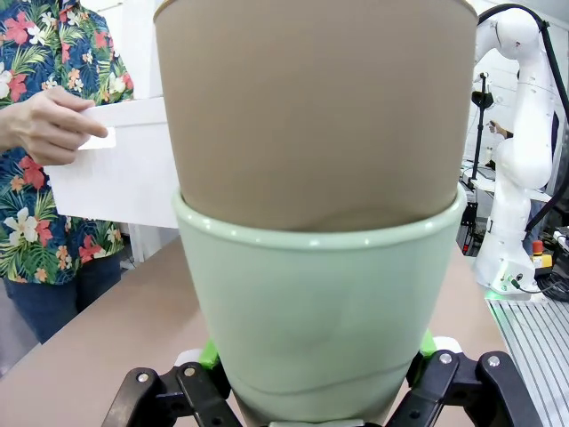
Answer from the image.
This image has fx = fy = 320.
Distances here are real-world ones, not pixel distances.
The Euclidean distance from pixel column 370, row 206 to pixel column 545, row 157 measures seven hundred ninety-eight millimetres.
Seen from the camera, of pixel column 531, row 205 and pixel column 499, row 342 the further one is pixel column 531, row 205.
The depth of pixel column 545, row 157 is five hundred seventy-two millimetres.
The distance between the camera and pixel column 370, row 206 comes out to sixty millimetres.
